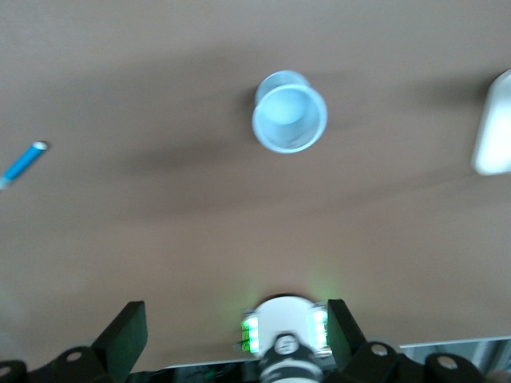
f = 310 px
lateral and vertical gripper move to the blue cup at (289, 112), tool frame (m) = 0.063 right, 0.145 up
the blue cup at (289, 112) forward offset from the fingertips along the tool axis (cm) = 32.9
